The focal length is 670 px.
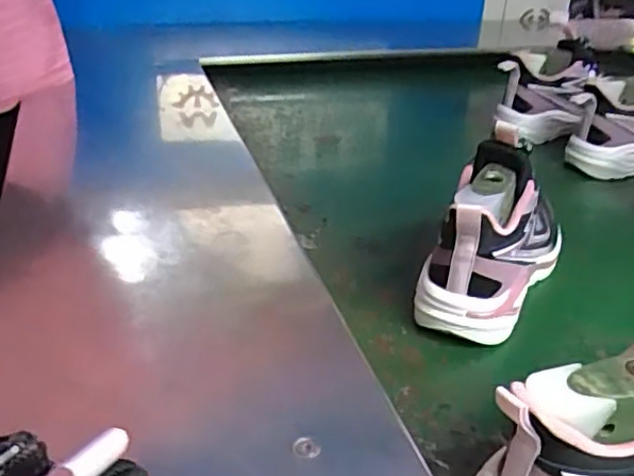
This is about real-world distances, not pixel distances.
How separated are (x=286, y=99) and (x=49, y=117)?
404mm

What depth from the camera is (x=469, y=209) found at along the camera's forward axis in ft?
1.38

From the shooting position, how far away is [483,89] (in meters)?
1.09

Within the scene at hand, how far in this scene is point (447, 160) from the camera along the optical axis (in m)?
1.20

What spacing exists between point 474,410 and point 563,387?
0.14 m

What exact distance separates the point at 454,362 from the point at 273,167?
0.43 metres

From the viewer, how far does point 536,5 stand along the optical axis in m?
1.27

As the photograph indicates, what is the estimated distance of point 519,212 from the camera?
47.6 centimetres

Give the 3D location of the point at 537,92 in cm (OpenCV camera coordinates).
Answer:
(27.4, -17.7, 81.9)

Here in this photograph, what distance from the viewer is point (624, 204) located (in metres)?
0.76

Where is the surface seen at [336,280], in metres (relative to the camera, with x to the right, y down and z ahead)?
(0.018, 0.037, 0.556)

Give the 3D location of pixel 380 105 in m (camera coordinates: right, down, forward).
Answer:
(0.114, -0.224, 1.166)

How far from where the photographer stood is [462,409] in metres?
0.42

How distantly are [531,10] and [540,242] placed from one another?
0.90m

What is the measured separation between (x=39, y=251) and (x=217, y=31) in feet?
1.80

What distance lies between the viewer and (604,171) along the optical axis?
755 mm

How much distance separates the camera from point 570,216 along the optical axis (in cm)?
78.9
